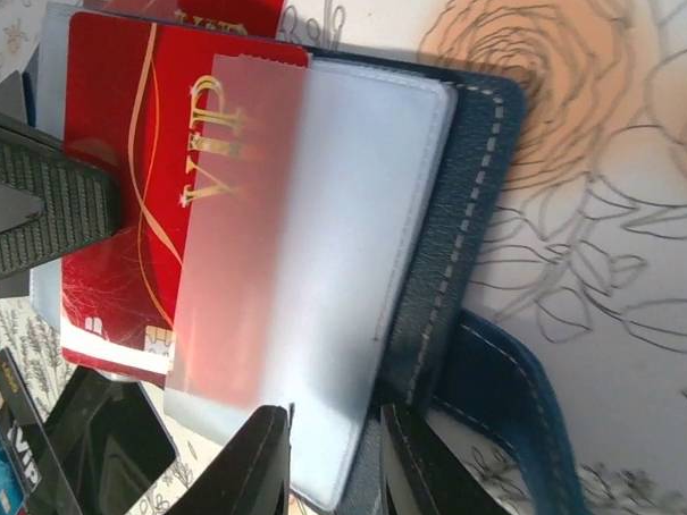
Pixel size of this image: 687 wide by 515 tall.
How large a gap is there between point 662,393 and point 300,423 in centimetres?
7.0

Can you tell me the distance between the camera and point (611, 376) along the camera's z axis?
0.081 meters

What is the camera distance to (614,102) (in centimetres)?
7.7

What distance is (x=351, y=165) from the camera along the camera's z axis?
96 mm

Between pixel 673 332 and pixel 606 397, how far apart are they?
0.049 ft

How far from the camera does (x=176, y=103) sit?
0.346ft

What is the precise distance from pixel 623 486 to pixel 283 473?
6.0 centimetres

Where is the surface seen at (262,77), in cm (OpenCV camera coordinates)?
(-1.7, -3.7, 10.0)

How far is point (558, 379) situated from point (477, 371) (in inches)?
0.55

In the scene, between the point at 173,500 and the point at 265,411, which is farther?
the point at 173,500

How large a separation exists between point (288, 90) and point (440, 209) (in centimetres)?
3.9

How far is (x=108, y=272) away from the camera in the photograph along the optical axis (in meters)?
0.117

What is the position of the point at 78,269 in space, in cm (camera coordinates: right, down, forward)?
(-6.5, 0.3, 11.7)

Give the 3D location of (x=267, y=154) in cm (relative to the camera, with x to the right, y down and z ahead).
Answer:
(-1.6, -2.2, 10.3)

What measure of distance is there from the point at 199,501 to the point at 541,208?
6.9 centimetres

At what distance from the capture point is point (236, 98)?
0.337 ft

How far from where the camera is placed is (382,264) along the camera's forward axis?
3.77 inches

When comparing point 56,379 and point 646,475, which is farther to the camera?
point 56,379

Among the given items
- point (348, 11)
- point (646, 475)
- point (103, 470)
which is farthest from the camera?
point (103, 470)

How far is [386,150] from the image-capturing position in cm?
9.2

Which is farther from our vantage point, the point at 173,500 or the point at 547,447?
the point at 173,500

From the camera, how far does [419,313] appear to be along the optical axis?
9.4 cm

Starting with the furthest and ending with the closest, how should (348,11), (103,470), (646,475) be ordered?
(103,470) > (348,11) > (646,475)
